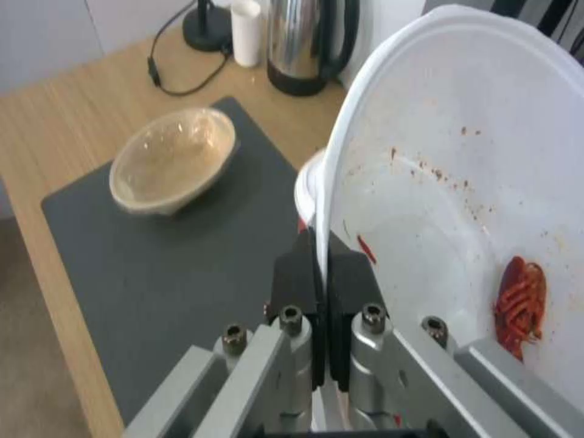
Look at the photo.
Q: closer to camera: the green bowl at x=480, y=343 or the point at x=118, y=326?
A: not in the image
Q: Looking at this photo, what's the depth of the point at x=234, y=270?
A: 0.481 metres
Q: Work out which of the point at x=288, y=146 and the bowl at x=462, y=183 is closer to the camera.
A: the bowl at x=462, y=183
